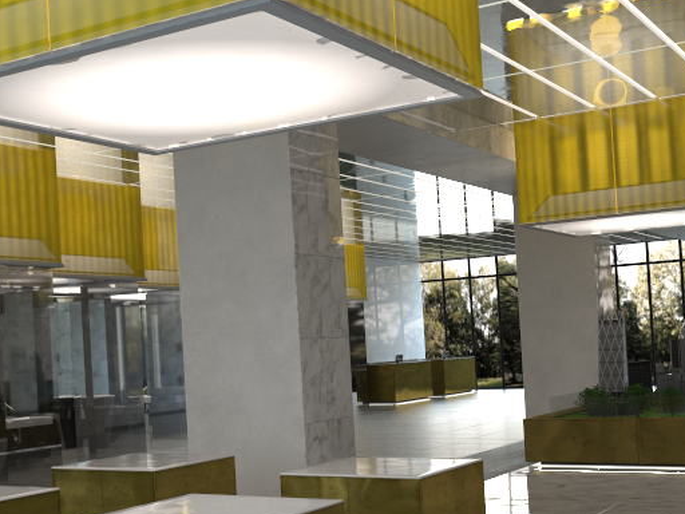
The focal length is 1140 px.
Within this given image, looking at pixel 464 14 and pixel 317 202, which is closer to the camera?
pixel 464 14

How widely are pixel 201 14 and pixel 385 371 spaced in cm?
3773

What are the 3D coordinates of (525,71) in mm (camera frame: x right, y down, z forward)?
(2407, -2527, 17069)

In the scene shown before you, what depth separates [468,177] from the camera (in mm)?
23292

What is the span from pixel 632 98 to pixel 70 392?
14804 mm

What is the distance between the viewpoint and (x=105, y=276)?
2308cm

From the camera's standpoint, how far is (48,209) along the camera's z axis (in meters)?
19.2

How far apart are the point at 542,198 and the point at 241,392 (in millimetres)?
8486

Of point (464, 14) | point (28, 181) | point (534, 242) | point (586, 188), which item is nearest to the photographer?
point (464, 14)

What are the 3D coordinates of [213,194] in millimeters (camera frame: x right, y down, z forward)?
(-1576, -771, 14189)

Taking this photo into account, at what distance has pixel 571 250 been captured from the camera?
26.4 m

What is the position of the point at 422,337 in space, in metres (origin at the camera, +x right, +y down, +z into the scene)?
(3.45, 3.75, 54.48)

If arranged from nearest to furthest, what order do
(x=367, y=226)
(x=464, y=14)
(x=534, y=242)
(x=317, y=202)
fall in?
(x=464, y=14) → (x=317, y=202) → (x=534, y=242) → (x=367, y=226)

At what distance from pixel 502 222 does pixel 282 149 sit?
1005 inches

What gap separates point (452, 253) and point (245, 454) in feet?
123

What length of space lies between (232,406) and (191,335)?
1033mm

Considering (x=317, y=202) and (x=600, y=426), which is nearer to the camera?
(x=317, y=202)

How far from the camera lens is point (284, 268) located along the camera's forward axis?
45.1ft

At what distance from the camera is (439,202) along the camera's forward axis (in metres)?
31.8

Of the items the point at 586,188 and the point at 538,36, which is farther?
the point at 586,188

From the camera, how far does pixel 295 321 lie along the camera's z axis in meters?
13.6

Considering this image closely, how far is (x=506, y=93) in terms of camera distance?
18.3 m

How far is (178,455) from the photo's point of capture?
40.0 feet
